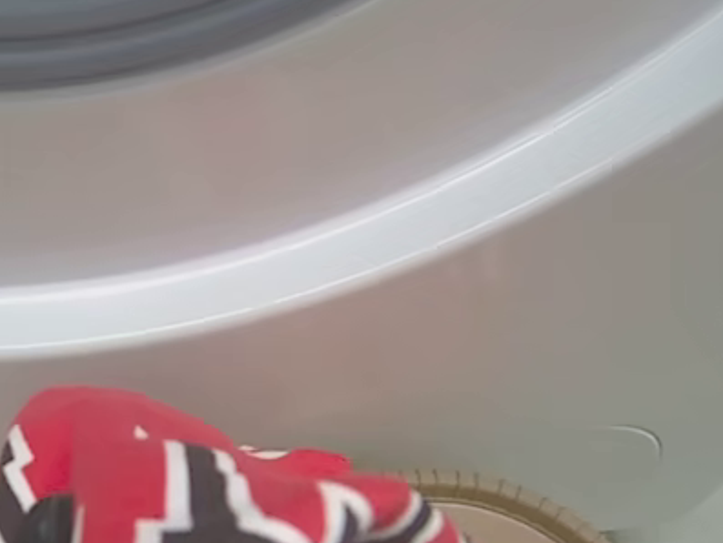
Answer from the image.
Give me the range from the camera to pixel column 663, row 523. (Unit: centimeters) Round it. around 49 cm
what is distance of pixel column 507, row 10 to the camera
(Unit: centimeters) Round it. around 21 cm
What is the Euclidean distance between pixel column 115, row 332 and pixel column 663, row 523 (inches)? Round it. around 14 in
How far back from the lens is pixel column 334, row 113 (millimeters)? around 221 mm
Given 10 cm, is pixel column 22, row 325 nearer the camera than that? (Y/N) N
